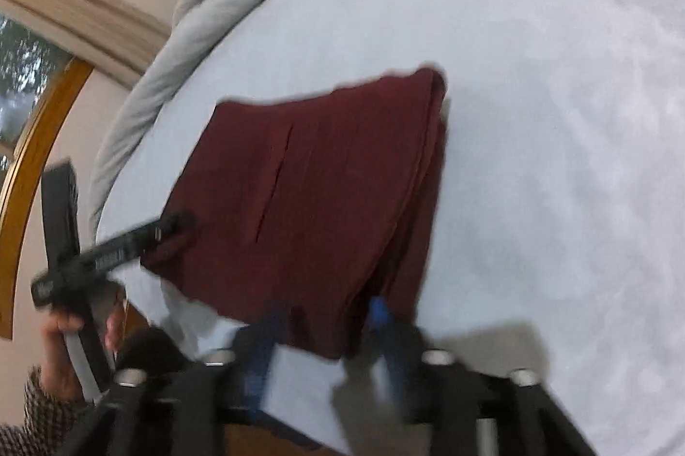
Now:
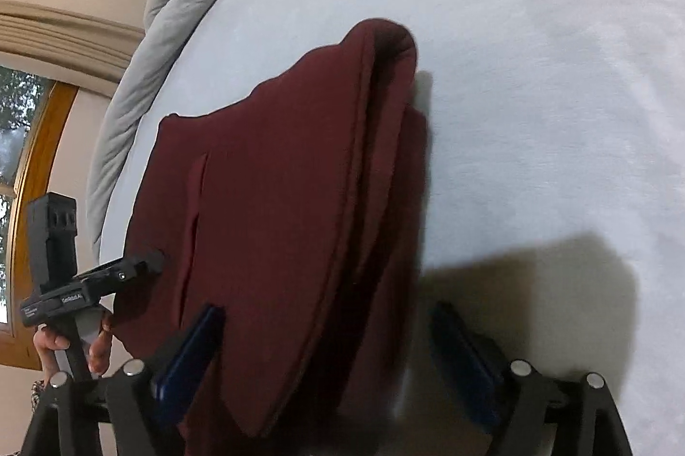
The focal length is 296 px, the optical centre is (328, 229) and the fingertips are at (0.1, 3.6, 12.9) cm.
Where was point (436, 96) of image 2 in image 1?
[455, 116]
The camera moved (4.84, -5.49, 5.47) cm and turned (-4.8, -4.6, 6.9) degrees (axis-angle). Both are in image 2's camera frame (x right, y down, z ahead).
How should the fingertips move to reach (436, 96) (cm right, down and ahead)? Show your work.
Same point in image 1: (455, 116)
Lens distortion: too large to triangulate
Estimated depth ≈ 13.3 cm
Right of the camera ≈ 5.5 cm
Down from the camera ≈ -6.8 cm
Offset = (right, down, depth) - fingertips = (5.5, -6.8, 13.3) - (0.1, 3.6, 12.9) = (5.4, -10.4, 0.4) cm
Between the fingers? no
